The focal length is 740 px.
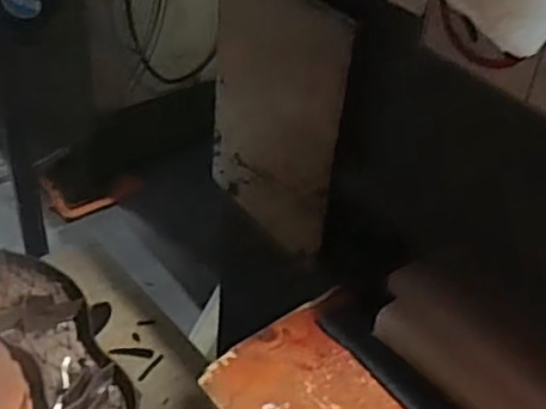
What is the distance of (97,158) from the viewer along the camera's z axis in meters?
2.114

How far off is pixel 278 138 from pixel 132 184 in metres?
1.515

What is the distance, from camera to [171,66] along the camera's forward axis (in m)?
1.900

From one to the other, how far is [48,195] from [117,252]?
29.7 cm

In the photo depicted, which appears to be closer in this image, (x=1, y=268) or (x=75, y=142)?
(x=1, y=268)

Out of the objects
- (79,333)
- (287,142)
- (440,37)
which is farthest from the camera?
(79,333)

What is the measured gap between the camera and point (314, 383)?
58.5cm

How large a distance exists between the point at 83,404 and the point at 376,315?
0.306m

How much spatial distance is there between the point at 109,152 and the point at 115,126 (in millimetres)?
90

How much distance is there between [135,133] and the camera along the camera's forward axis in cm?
206.3

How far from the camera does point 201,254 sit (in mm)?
2186

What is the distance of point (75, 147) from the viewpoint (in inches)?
82.29

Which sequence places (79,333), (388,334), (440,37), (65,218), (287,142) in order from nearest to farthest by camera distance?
(440,37) → (388,334) → (287,142) → (79,333) → (65,218)

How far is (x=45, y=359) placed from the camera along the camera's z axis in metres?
0.756

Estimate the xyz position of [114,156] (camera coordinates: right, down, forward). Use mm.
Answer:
(-459, -140, 2116)

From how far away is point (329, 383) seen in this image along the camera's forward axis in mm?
585

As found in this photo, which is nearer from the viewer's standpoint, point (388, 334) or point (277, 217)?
point (388, 334)

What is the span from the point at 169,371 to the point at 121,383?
0.313 feet

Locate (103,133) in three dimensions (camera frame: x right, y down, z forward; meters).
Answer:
(-0.479, -0.201, 2.065)

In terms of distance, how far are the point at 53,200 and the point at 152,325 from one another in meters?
1.285

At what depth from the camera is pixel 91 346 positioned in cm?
77.1

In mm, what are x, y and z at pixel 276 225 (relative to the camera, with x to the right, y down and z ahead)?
(3, 21, 753)

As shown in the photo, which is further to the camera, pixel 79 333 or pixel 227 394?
pixel 79 333
